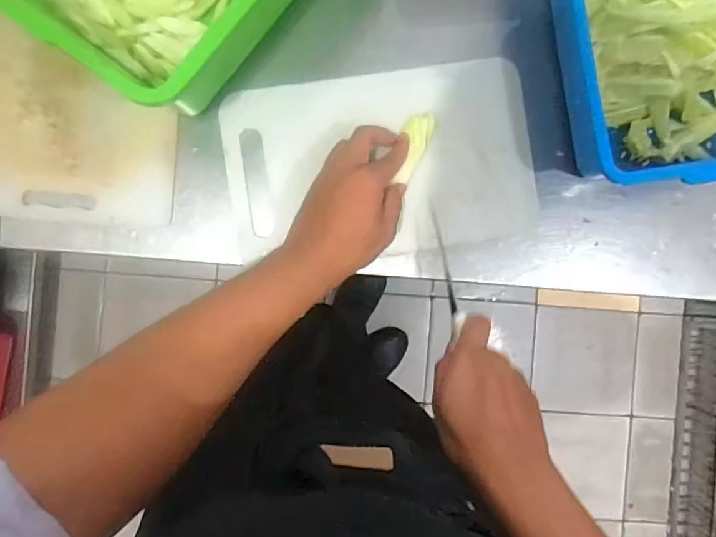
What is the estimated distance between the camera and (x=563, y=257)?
545mm

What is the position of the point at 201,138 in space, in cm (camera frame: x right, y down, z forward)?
(-16.4, -13.7, 52.8)

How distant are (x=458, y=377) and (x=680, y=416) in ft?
4.45

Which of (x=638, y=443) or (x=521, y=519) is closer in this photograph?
(x=521, y=519)

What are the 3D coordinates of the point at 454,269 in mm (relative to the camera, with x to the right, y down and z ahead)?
(103, 1, 529)

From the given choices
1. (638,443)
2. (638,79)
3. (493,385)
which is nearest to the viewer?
(493,385)

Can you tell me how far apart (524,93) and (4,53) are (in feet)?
1.77

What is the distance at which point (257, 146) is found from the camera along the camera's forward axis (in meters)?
0.53

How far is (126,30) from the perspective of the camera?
1.620 feet

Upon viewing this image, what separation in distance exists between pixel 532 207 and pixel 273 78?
0.31 m

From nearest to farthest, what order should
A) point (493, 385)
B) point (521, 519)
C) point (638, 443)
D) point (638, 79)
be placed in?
point (521, 519) → point (493, 385) → point (638, 79) → point (638, 443)

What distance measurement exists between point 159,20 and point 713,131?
593mm

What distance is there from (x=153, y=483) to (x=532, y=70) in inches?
20.68

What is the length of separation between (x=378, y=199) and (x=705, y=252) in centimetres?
38.1

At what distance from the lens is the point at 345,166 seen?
0.47 meters

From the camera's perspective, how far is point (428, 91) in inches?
20.85

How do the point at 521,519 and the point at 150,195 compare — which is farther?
the point at 150,195

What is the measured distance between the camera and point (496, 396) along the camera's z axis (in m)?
0.41

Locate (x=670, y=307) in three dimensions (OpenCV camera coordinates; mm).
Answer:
(893, 112, 1396)

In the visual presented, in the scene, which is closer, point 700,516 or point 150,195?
point 150,195

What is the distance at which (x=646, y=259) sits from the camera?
54.8 centimetres

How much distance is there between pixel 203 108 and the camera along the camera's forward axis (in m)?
0.52

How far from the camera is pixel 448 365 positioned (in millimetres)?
443
